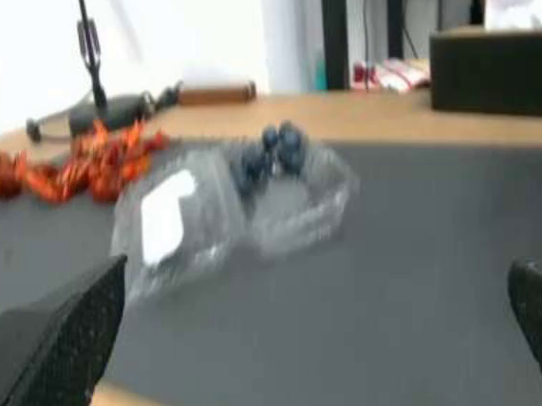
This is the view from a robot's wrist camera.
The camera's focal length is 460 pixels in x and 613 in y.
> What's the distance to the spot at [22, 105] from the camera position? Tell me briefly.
That's 47.3 inches.
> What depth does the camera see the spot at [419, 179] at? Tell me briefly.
I'd estimate 18.3 inches.
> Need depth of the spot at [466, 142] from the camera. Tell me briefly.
Approximately 21.0 inches.
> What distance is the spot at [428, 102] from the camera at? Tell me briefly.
27.8 inches from the camera.
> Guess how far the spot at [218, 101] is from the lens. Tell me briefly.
Maybe 35.2 inches.
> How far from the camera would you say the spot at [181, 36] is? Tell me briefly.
Somewhere near 36.6 inches.
